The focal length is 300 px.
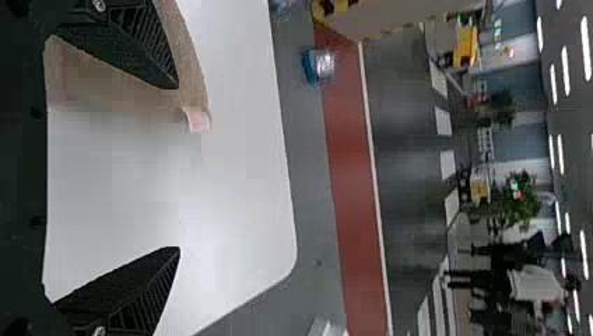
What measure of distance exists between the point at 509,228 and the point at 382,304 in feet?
21.187

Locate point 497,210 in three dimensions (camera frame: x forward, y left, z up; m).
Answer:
(7.473, -4.863, -1.090)

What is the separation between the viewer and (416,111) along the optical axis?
470.6 centimetres

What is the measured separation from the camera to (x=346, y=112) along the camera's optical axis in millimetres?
2583

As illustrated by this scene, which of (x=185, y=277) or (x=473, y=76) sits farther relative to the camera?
(x=473, y=76)

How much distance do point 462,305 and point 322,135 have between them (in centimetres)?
582.6

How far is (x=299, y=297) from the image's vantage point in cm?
180.2

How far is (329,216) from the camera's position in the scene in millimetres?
2189

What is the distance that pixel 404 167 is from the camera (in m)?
3.939

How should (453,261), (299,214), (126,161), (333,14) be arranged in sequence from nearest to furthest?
1. (126,161)
2. (299,214)
3. (333,14)
4. (453,261)

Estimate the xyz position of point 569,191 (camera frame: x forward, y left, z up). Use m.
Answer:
(8.514, -7.605, -0.689)

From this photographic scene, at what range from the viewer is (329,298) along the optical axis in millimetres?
2085

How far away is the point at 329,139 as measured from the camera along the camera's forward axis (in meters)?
2.301

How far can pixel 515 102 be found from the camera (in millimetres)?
10799

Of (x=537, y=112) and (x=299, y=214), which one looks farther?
(x=537, y=112)

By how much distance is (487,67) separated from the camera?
440.23 inches

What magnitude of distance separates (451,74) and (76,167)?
372.54 inches

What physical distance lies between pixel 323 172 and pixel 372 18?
1298 mm

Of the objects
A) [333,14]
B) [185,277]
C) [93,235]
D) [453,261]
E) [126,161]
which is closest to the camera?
[93,235]

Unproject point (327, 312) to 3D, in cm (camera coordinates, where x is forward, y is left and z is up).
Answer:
(205.8, -18.3, -99.4)

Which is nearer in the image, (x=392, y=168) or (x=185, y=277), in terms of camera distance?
(x=185, y=277)

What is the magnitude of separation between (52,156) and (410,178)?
4226 millimetres

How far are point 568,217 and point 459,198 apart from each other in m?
3.715
